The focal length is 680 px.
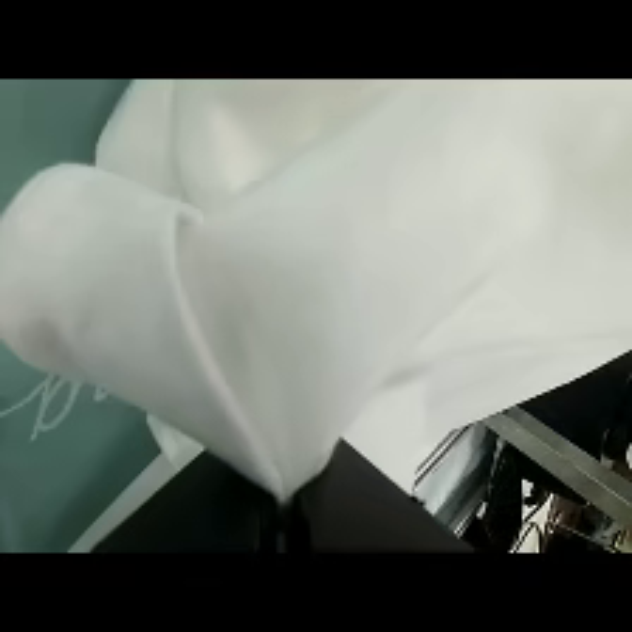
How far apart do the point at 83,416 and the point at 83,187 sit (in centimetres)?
7.5

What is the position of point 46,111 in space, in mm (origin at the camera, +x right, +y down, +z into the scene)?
(-63, -55, 172)

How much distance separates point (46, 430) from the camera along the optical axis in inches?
8.20

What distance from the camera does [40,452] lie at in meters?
0.209

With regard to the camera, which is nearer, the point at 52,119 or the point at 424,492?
the point at 52,119

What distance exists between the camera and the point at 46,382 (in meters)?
0.201

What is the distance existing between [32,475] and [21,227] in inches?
3.13

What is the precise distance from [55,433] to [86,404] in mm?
13

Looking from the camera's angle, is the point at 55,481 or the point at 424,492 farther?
the point at 424,492

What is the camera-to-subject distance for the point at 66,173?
0.186m

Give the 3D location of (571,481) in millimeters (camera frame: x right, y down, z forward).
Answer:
(198, 110, 484)

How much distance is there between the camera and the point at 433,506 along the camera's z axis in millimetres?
503

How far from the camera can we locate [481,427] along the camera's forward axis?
0.524m

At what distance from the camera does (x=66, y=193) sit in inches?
7.16

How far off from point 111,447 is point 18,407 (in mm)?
42

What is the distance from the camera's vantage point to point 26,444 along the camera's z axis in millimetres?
204

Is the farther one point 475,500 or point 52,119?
point 475,500

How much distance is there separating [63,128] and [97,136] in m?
0.011

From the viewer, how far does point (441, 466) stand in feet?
1.604

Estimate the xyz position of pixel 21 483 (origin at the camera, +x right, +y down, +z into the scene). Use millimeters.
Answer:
(-84, 48, 207)

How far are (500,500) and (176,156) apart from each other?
505 millimetres
